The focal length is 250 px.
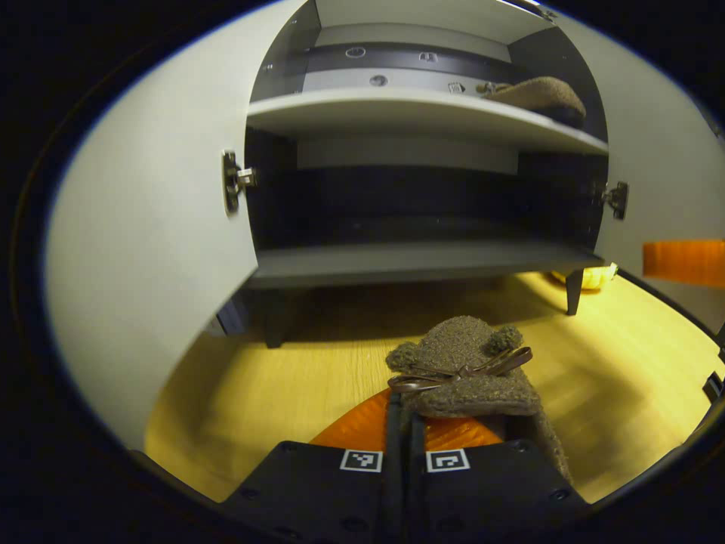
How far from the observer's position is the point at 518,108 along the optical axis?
0.512 feet

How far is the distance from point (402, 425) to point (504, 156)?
0.554 meters

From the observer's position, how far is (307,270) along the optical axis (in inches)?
9.36

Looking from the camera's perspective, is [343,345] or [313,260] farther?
[343,345]

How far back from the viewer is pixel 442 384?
101 mm

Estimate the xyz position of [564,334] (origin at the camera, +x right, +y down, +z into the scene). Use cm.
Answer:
(30.2, 10.9, 26.0)

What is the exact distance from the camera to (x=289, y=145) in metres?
0.357

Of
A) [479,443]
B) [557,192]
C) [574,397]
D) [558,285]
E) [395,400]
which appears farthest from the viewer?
[558,285]

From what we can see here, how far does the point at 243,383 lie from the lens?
246 millimetres

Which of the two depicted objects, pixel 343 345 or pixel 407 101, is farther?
pixel 343 345

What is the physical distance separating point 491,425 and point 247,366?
29.3cm

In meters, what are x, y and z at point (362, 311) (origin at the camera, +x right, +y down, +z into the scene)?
(-0.002, 0.070, 0.372)

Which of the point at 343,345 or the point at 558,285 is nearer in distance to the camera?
the point at 343,345

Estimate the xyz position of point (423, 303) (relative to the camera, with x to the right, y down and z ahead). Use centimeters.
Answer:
(9.8, 5.8, 38.0)

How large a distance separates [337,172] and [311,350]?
35.9 centimetres

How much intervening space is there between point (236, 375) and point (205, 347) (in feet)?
0.319

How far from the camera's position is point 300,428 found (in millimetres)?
191

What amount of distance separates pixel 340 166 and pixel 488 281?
387 mm

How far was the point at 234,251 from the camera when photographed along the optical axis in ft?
0.622

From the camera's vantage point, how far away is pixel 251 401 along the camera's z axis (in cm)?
22.1

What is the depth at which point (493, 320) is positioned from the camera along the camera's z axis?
32.1 cm

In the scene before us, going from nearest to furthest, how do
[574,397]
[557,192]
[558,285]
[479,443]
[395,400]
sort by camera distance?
[479,443] → [395,400] → [574,397] → [557,192] → [558,285]

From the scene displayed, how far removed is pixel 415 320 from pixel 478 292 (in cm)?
14.4
